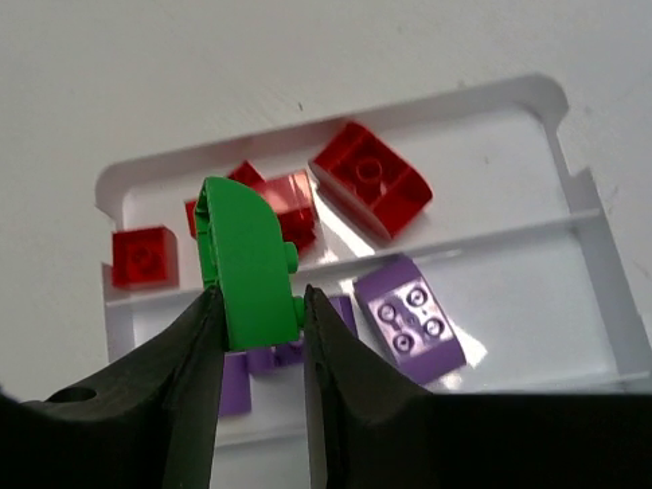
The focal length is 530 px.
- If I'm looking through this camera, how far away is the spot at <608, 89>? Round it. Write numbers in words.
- thirty-two centimetres
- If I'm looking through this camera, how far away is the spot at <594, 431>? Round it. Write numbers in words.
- three centimetres
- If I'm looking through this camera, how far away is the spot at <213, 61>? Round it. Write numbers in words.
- thirty-four centimetres
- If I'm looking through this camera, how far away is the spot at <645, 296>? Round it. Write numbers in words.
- thirty centimetres
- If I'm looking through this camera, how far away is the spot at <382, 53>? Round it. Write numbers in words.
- thirty-four centimetres
